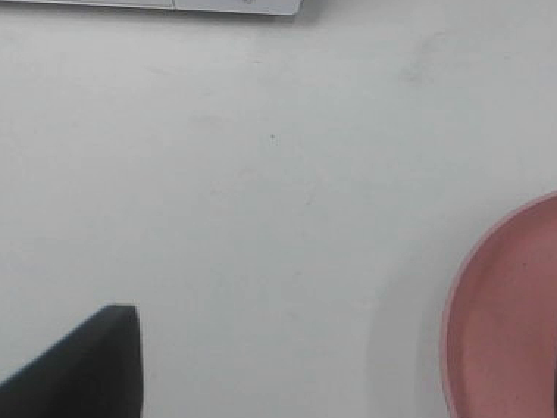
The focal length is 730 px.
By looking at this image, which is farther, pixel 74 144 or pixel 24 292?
pixel 74 144

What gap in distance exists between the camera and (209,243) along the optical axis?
42.6 centimetres

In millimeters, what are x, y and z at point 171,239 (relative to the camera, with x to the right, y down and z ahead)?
(-61, 17, 432)

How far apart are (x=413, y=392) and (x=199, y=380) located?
0.350 ft

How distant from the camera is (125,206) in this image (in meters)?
0.45

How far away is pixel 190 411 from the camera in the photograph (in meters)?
0.37

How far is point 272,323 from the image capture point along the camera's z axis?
15.36 inches

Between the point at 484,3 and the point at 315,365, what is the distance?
0.990 ft

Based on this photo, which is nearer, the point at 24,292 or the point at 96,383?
the point at 96,383

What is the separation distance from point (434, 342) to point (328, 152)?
0.464 ft

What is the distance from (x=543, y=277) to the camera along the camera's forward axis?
37.1 cm

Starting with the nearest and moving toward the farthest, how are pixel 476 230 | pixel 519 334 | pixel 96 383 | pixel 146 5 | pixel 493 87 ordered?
pixel 96 383 < pixel 519 334 < pixel 476 230 < pixel 493 87 < pixel 146 5

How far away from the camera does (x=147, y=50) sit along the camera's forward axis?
1.765ft

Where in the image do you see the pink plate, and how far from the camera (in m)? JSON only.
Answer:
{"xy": [528, 309], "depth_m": 0.363}

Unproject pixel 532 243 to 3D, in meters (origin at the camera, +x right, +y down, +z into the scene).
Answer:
(0.134, 0.019, 0.379)

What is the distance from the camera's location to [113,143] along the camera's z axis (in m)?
0.48

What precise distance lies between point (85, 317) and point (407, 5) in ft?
1.02

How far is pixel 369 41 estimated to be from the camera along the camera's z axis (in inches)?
20.14
